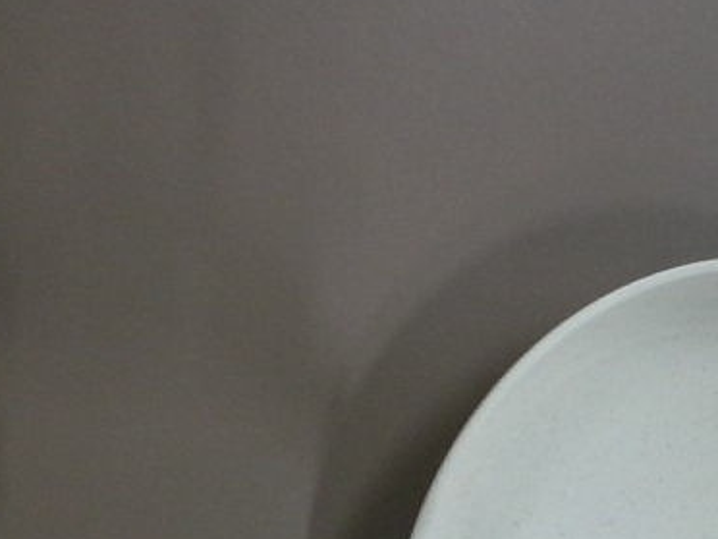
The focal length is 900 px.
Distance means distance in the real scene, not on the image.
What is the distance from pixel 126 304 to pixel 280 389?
43mm

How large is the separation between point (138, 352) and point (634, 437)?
131 mm

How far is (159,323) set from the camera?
0.709 feet

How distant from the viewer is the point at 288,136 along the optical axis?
0.734 ft

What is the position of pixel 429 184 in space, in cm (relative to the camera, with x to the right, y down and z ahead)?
(1.8, -2.2, 23.2)

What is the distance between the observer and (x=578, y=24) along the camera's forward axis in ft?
0.796

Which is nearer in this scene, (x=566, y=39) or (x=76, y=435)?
(x=76, y=435)

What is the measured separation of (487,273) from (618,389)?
46 mm

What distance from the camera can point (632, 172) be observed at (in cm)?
24.7

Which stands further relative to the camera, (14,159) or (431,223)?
(431,223)

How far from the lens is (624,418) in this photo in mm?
237

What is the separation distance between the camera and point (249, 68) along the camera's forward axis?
221mm

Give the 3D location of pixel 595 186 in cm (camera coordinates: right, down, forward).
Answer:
(6.5, -2.3, 24.4)

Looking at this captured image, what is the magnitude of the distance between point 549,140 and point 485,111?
0.020 meters

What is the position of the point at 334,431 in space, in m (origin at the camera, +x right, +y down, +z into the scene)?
(-0.006, 0.041, 0.226)

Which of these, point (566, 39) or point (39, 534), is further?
point (566, 39)

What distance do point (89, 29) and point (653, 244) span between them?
0.157 metres

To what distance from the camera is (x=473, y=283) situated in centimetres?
23.5

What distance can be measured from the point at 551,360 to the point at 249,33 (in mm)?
109

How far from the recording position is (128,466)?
0.214 m

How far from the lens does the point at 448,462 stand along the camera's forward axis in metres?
0.215
